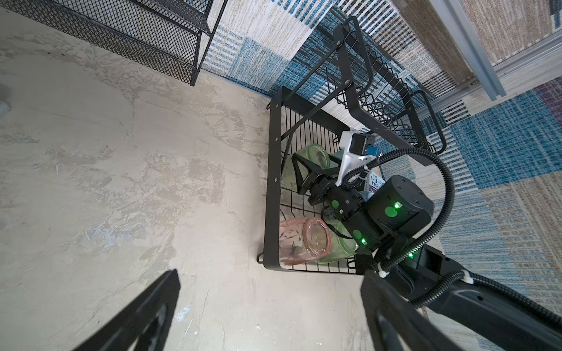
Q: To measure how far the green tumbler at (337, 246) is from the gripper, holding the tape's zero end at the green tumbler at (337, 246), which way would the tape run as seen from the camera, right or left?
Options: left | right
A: left
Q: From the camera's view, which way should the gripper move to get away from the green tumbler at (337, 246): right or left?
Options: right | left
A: left
